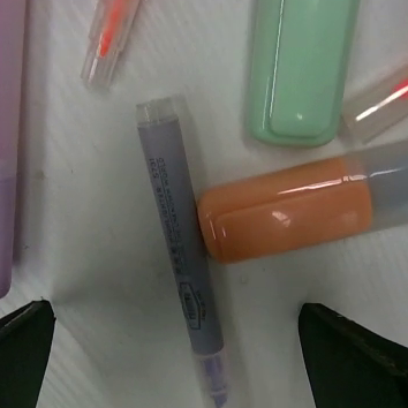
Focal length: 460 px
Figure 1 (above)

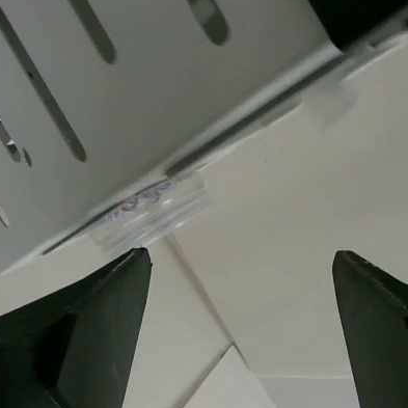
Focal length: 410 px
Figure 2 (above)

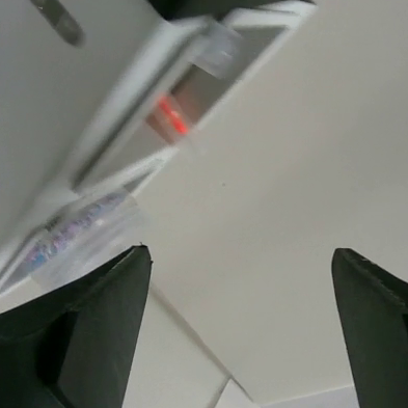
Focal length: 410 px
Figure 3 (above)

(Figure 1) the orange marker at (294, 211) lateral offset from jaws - 32 mm right
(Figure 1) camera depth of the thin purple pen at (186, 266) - 135 mm
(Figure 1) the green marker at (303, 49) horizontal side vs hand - Right
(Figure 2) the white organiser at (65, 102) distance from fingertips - 76 mm
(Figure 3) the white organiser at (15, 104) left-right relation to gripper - Left
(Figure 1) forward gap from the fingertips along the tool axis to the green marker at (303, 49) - 19 mm
